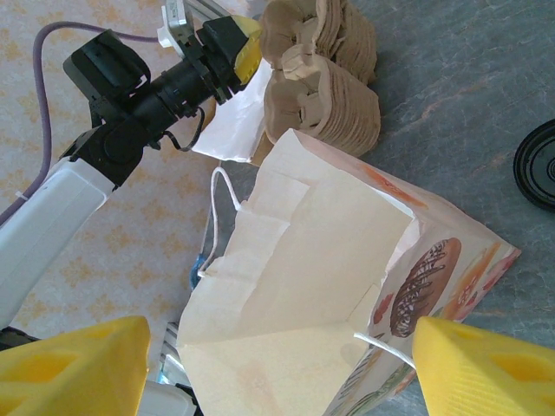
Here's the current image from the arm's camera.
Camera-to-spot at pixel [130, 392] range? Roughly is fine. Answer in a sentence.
I'd estimate 3 inches.
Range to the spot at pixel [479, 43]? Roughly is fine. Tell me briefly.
Somewhere near 17 inches.
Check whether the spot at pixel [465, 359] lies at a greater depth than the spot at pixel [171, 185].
nope
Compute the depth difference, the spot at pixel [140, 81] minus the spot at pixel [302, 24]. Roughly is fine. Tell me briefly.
Just about -3 inches.
